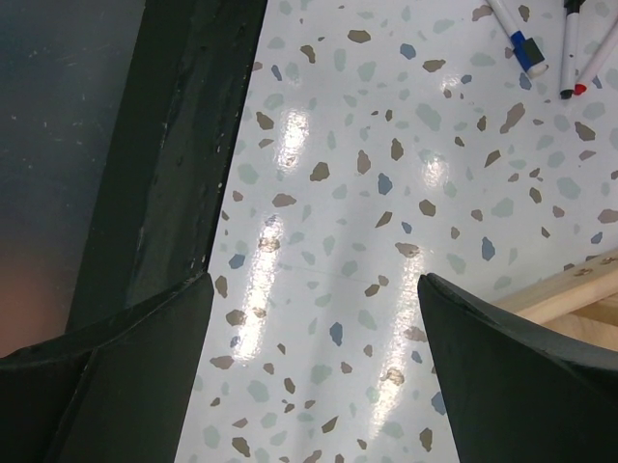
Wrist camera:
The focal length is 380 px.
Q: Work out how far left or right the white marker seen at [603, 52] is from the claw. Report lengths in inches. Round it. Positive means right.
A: 10
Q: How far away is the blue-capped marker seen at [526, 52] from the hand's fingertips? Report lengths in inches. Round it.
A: 12
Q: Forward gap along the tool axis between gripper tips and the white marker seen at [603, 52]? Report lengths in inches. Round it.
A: 10
